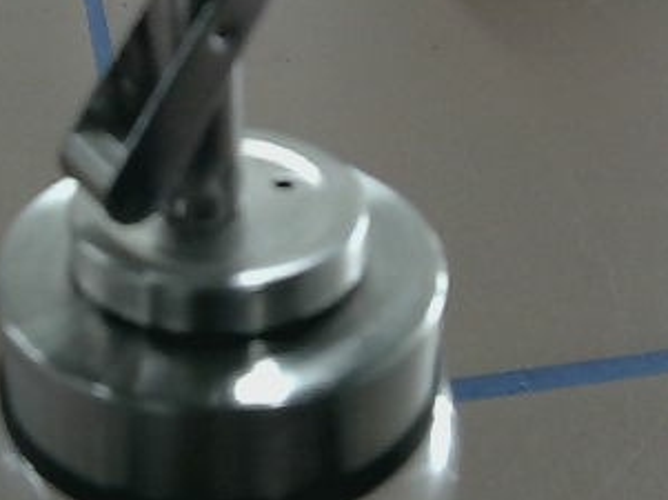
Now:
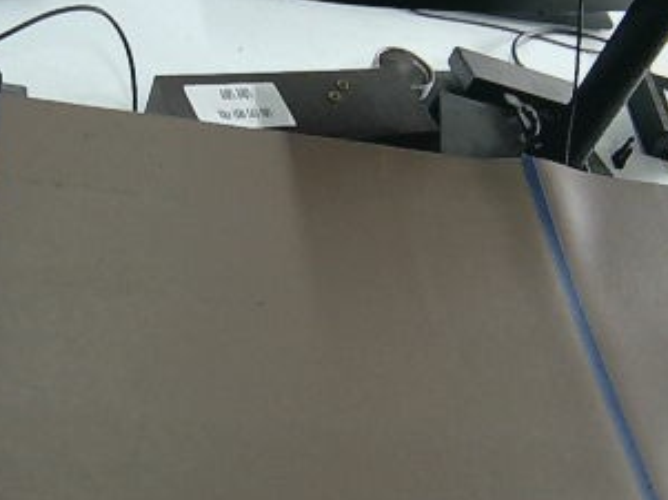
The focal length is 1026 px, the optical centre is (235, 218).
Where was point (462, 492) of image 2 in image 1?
out of view
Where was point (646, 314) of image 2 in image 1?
out of view
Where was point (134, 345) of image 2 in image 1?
[310, 94]
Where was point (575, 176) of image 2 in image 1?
out of view
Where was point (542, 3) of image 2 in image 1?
out of view
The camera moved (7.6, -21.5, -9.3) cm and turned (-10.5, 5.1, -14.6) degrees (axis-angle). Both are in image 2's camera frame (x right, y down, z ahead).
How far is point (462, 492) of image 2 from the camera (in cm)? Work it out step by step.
Match in image 1: out of view, so can't triangulate
Depth ≈ 56.8 cm
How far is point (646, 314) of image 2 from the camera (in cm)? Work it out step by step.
Match in image 1: out of view, so can't triangulate
Depth ≈ 70.9 cm
